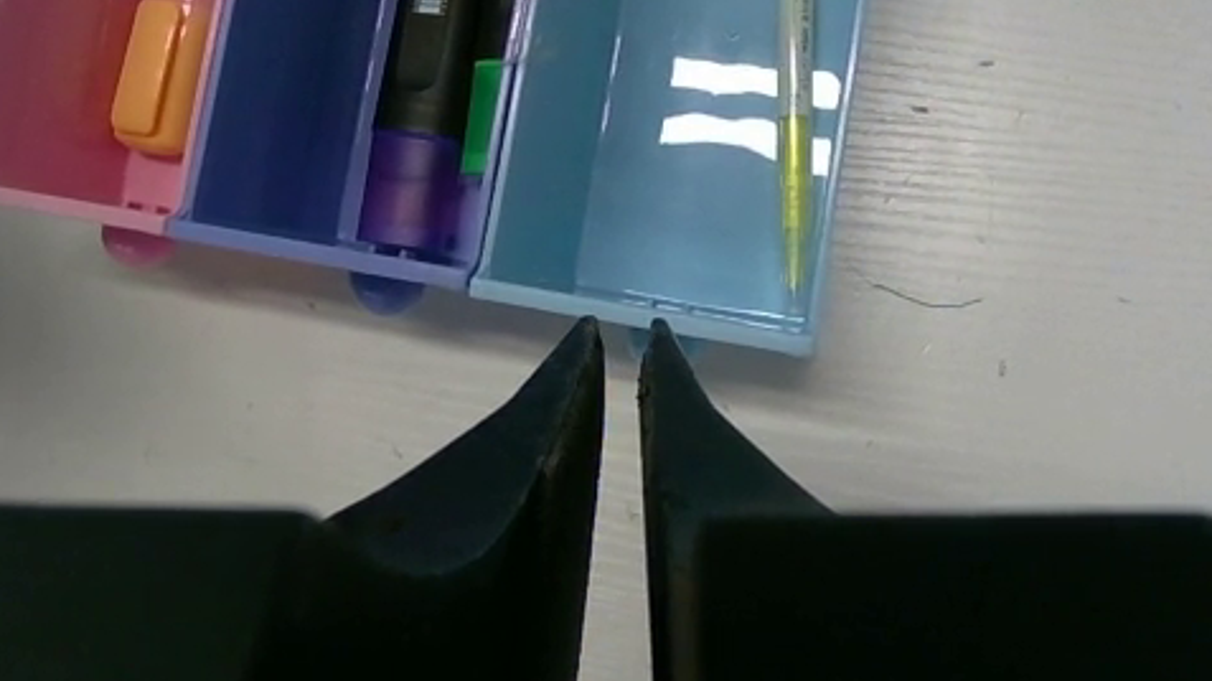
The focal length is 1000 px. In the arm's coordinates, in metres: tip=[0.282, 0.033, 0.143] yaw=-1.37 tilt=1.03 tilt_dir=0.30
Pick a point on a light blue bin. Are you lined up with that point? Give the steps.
Light blue bin: at (639, 196)
Spot straight below the gripper: (719, 351)
Gap right in the picture ≈ -0.023 m
Gap up in the picture ≈ 0.043 m
Picture right, in the arm's axes = (cos(yaw), sin(yaw)) = (cos(-1.37), sin(-1.37)) = (0.199, -0.980)
Picture up, in the arm's axes = (-sin(yaw), cos(yaw)) = (0.980, 0.199)
Move = gap right · picture right + gap up · picture up = -0.023 · (0.199, -0.980) + 0.043 · (0.980, 0.199) = (0.038, 0.031) m
Goal = tip + move = (0.282, 0.033) + (0.038, 0.031) = (0.320, 0.064) m
Length of the move = √(0.038² + 0.031²) = 0.049 m
Lined up (within 0.02 m)? 0.049 ≥ 0.02, so no
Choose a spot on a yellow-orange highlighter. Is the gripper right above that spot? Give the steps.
Yellow-orange highlighter: at (158, 82)
Spot straight below the gripper: (719, 351)
Gap right in the picture ≈ -0.164 m
Gap up in the picture ≈ 0.078 m
Picture right, in the arm's axes = (cos(yaw), sin(yaw)) = (cos(-1.37), sin(-1.37)) = (0.199, -0.980)
Picture up, in the arm's axes = (-sin(yaw), cos(yaw)) = (0.980, 0.199)
Move = gap right · picture right + gap up · picture up = -0.164 · (0.199, -0.980) + 0.078 · (0.980, 0.199) = (0.044, 0.176) m
Goal = tip + move = (0.282, 0.033) + (0.044, 0.176) = (0.326, 0.209) m
Length of the move = √(0.044² + 0.176²) = 0.181 m
Lined up (within 0.02 m)? 0.181 ≥ 0.02, so no
